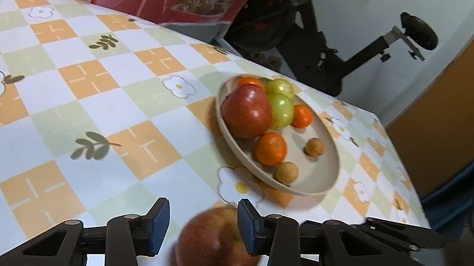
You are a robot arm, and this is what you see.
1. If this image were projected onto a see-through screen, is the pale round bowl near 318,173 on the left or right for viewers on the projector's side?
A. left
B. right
B. right
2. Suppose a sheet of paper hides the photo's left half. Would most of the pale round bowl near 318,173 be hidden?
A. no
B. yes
A. no
